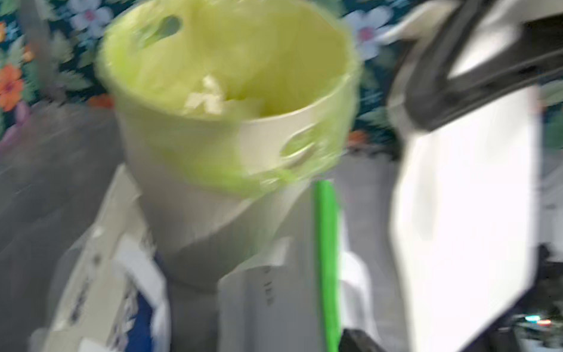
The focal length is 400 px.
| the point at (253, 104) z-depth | 57.5 cm. |
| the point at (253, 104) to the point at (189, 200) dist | 22.0 cm. |
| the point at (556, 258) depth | 49.2 cm. |
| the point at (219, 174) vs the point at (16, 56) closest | The point at (219, 174). |
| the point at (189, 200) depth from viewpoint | 39.8 cm. |
